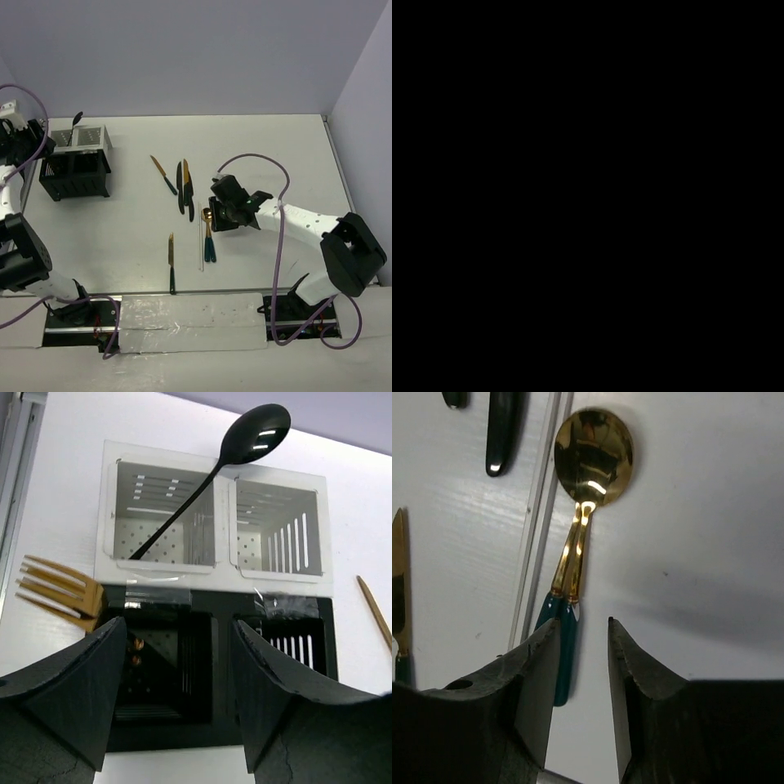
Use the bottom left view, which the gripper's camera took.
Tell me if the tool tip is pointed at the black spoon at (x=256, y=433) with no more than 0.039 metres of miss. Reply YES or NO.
NO
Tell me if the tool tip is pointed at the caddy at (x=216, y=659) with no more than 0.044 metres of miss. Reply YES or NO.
NO
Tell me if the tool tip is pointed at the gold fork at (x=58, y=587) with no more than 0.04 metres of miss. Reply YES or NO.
NO
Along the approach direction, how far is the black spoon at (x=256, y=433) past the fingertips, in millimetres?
151 millimetres
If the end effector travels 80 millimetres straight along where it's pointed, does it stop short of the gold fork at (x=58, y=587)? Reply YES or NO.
NO
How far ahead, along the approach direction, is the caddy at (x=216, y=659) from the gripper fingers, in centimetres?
2.3 centimetres
